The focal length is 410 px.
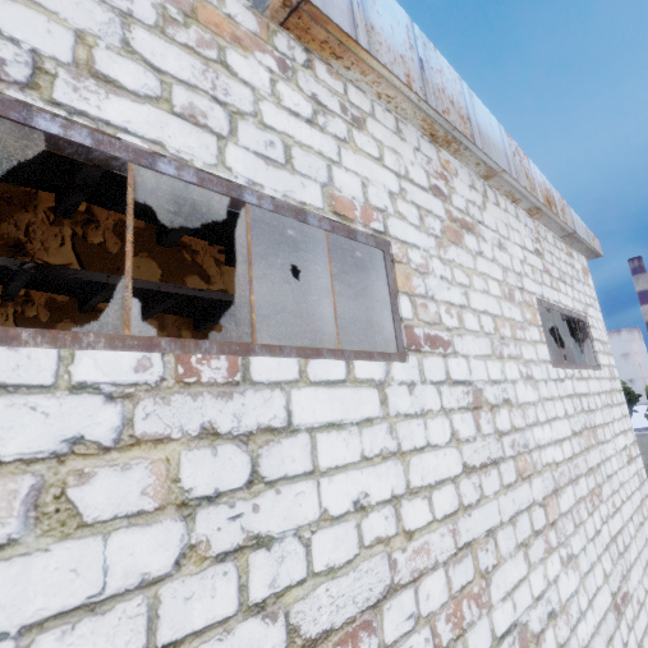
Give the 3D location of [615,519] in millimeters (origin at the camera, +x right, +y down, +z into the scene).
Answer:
(4325, 2891, 6061)

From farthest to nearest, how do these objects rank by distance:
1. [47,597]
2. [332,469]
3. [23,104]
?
[332,469]
[23,104]
[47,597]

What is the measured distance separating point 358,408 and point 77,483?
164 cm

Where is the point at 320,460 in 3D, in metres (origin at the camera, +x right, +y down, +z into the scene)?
(-0.02, 0.79, 2.40)

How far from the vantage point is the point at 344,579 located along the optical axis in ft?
7.62

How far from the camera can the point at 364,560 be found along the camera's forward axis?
2459 mm

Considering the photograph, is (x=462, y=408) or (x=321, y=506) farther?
(x=462, y=408)

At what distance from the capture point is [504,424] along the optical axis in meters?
4.20

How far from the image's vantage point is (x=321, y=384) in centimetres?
255

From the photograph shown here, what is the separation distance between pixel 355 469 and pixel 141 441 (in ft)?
4.41

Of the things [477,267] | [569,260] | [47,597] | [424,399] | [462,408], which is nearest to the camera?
[47,597]

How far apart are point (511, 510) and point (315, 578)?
253cm

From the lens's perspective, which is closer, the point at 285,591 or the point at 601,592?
the point at 285,591

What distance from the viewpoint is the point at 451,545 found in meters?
3.09

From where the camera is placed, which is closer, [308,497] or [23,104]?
[23,104]

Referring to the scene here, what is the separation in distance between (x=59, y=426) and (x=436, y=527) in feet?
8.44

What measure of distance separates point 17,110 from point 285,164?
4.90 feet

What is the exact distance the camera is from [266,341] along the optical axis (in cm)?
1395

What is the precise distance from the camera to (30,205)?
5.80 meters

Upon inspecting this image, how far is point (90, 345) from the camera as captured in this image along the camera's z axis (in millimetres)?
1716

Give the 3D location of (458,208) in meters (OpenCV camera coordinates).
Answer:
(1.57, -1.35, 4.71)

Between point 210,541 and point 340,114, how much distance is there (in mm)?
3228

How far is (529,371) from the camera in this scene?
5.07m
